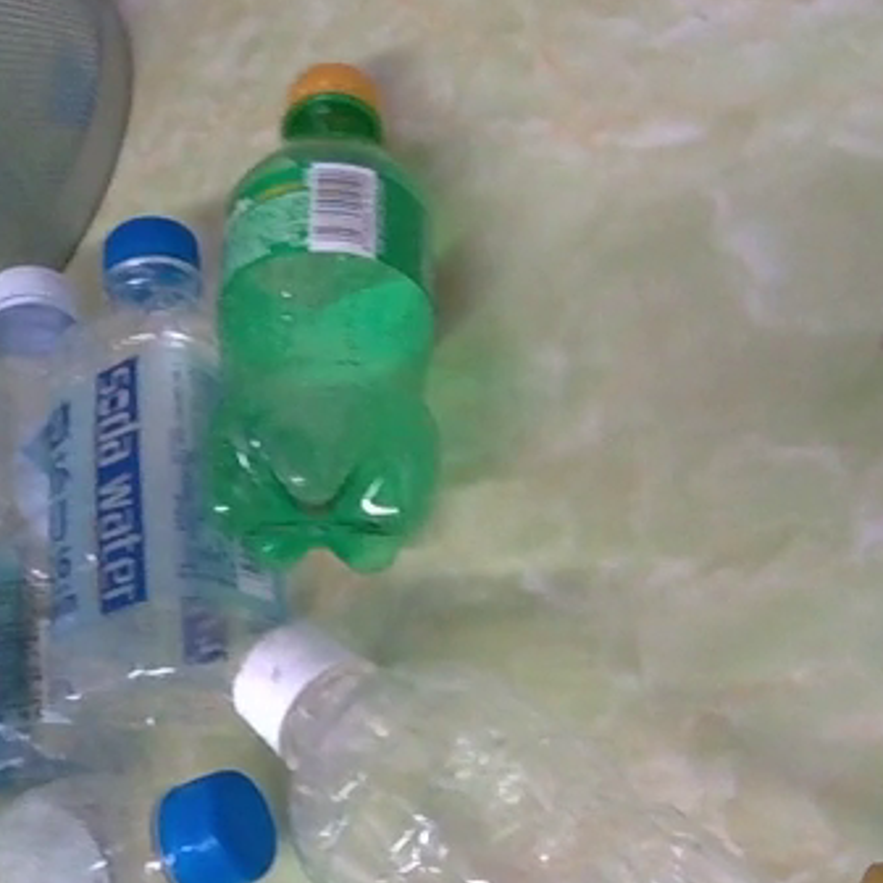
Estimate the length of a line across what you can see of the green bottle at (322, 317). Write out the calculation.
Physical size ~ 5.7 cm
Opposite edges: (219, 317), (432, 317)
Size in the image = 432 - 219 = 213 px
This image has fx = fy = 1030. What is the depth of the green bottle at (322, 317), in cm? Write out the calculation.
Depth = focal length * physical size / size in the image = 1030 * 5.7 / 213 = 27.6 cm
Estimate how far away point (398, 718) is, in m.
0.215
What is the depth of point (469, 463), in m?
0.286
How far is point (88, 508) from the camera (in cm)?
28.3
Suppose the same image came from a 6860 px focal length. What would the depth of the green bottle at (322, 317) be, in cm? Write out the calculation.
Depth = focal length * physical size / size in the image = 6860 * 5.7 / 213 = 183.6 cm
